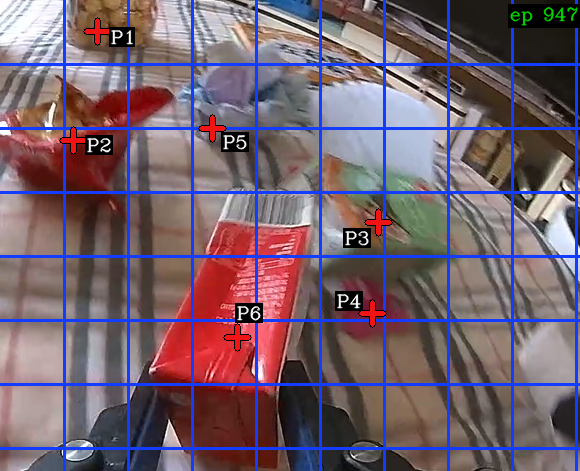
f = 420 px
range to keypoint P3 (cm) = 18.4
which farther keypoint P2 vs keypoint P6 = keypoint P2
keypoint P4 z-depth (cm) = 19.2
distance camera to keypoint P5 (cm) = 24.6
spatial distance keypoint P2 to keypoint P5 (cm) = 10.7
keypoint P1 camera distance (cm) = 33.3
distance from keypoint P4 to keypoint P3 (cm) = 4.2
